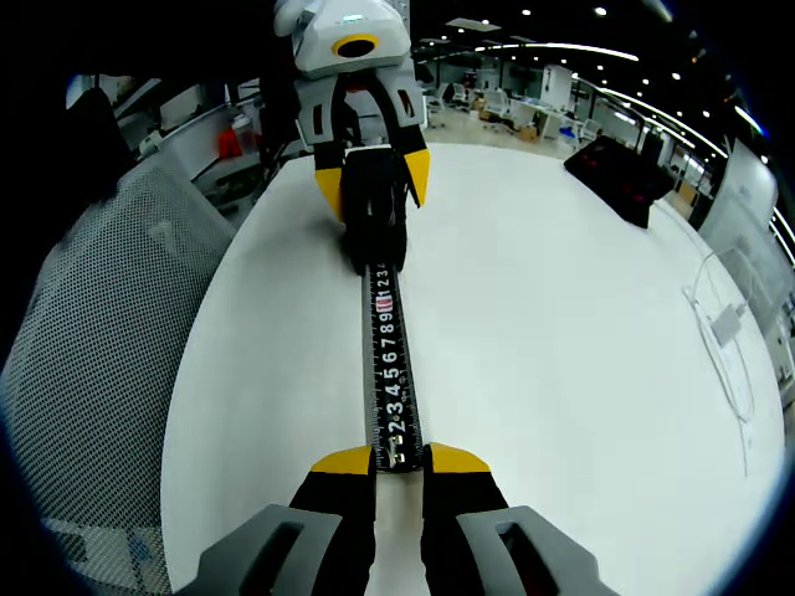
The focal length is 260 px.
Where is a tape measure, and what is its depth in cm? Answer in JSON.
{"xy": [393, 421], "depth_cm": 12.2}
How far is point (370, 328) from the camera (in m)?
0.163
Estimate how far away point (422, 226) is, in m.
0.237
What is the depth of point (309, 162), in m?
0.423
